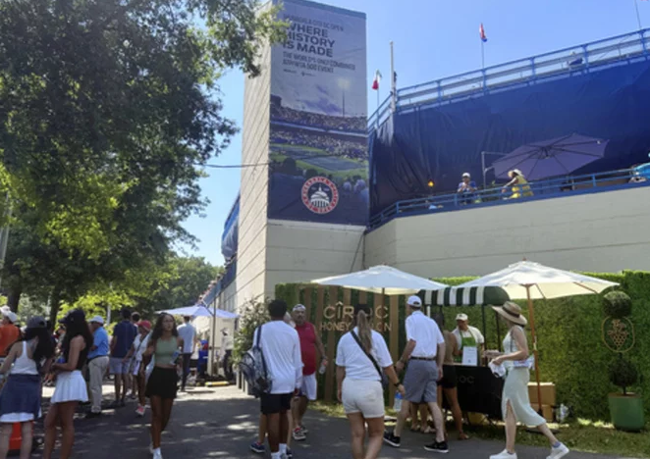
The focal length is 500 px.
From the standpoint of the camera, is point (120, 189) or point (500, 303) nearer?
point (500, 303)

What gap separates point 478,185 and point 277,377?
16.1m

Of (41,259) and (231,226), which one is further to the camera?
(231,226)

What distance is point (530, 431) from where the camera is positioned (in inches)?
282

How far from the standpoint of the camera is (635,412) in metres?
7.12

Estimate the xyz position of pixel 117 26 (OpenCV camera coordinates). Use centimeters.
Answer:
(-395, -386, 955)

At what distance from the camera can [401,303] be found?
10.1 m

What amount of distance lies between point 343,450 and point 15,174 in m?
7.62

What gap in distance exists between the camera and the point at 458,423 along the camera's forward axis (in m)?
7.00

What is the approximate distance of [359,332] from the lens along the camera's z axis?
485 cm

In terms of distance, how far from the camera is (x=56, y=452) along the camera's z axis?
616 cm

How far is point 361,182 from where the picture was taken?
53.9 feet

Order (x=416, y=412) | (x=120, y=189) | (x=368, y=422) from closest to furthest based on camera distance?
(x=368, y=422) < (x=416, y=412) < (x=120, y=189)

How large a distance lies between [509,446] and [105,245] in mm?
10441

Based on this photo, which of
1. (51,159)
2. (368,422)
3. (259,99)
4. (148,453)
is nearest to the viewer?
(368,422)

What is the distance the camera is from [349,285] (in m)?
8.03

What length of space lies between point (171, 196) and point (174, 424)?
10.6 m

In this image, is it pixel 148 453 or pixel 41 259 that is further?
pixel 41 259

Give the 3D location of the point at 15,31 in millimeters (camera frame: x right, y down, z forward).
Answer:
(-5149, -3290, 8376)

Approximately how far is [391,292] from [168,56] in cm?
636

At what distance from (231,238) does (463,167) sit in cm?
1242

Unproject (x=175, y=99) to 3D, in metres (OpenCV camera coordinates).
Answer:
(-2.97, -2.59, 9.94)

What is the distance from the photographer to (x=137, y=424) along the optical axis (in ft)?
26.9
